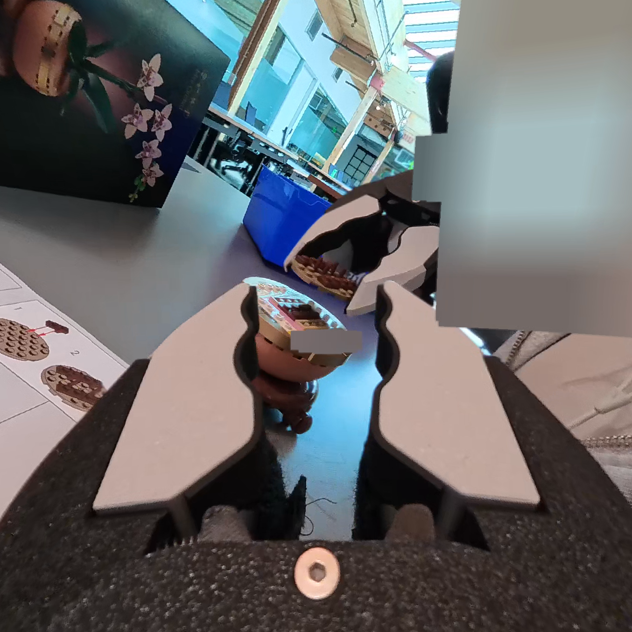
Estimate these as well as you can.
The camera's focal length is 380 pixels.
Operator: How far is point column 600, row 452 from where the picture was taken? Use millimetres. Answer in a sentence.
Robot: The estimated depth of point column 600, row 452 from the camera is 125 mm.
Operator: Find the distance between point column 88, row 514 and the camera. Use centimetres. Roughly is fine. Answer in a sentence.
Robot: Point column 88, row 514 lies at roughly 6 cm from the camera.
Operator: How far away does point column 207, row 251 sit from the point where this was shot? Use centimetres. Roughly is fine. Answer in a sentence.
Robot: The camera is separated from point column 207, row 251 by 44 cm.
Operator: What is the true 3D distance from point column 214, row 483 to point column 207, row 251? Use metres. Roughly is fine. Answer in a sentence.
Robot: In the real scene, point column 214, row 483 and point column 207, row 251 are separated by 0.40 m, point to point.
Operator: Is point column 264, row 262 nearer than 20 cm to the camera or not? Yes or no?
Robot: no
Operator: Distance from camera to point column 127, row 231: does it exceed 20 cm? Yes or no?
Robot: yes
